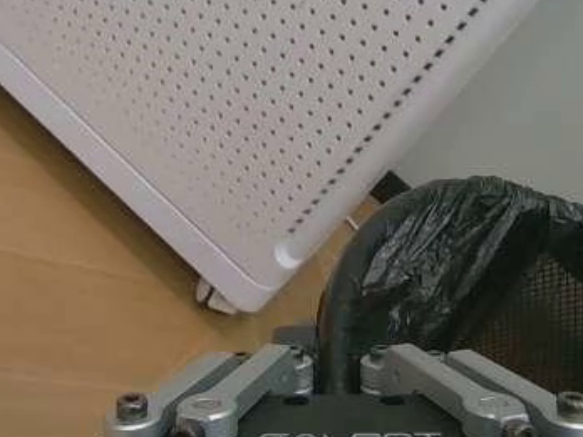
i need the depth for the spot at pixel x=5, y=312
608 mm.

Of the two, the spot at pixel x=483, y=71 and the spot at pixel x=154, y=143, which one is farther back?
The spot at pixel x=483, y=71.

What depth does the camera see the spot at pixel x=525, y=161 at?
1031 mm.

Depth of the spot at pixel x=444, y=99 from the viewer?
565 mm.

Roughly how far is the spot at pixel x=483, y=71 from the spot at pixel x=444, y=99 in the actual scene?
491 mm.

Let me know the depth of the spot at pixel x=215, y=66.
603 mm.

How far away from the viewer does the spot at pixel x=153, y=131 sit?
658 mm.

